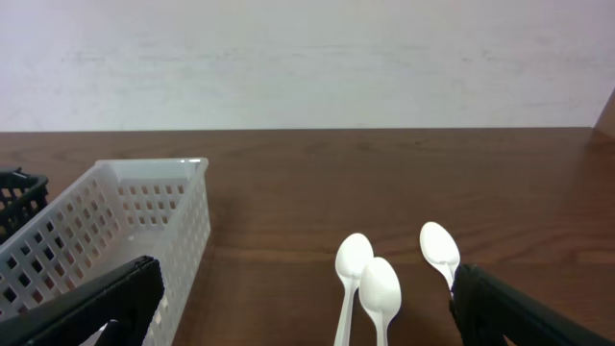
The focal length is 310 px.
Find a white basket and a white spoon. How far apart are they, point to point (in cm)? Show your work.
White basket: pixel (129, 212), depth ≈ 35.1 cm
White spoon: pixel (381, 289), depth ≈ 28.1 cm
Difference in the image plane ≈ 27.4 cm
Depth difference = 35.1 − 28.1 = 7.0 cm
Distance = √(difference in the image plane² + depth difference²) = √(27.4² + 7.0²) = 28.3 cm
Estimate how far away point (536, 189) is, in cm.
43.0
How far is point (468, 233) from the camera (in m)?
0.359
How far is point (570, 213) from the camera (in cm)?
38.3
